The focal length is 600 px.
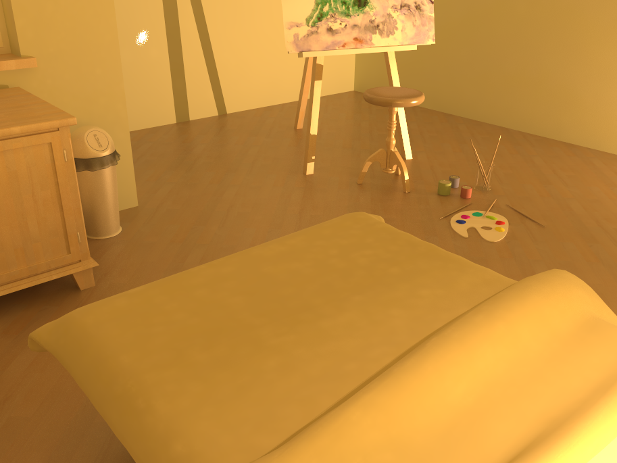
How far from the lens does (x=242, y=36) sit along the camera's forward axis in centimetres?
496

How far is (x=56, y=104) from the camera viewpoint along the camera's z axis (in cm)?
282

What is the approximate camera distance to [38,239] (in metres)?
2.28

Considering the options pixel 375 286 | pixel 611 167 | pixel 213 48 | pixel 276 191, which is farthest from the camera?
pixel 213 48

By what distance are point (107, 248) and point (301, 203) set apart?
3.52 feet

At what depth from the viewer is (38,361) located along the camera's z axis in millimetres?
2052

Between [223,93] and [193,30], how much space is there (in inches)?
22.9

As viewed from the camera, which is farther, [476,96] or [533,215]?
[476,96]

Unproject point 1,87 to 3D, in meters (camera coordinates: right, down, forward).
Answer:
(-1.36, -0.64, 2.64)

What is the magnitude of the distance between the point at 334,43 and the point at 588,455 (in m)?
2.93

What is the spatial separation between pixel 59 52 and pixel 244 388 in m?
2.12

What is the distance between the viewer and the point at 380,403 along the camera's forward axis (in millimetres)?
1182

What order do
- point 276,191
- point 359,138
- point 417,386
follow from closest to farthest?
point 417,386 < point 276,191 < point 359,138

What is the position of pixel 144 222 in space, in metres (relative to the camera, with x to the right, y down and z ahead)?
(-0.84, -0.05, 3.09)

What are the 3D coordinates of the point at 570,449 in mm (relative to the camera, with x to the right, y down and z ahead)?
(469, 391, 1078)

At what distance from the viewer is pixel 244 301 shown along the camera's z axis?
1.62 meters

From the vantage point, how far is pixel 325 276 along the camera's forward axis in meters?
1.74

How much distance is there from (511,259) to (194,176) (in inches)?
77.0

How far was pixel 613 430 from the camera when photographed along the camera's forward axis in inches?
45.9

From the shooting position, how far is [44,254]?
2318 millimetres

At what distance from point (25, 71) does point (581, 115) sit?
11.9 ft

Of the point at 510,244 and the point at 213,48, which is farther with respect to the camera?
the point at 213,48

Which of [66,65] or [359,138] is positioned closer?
[66,65]
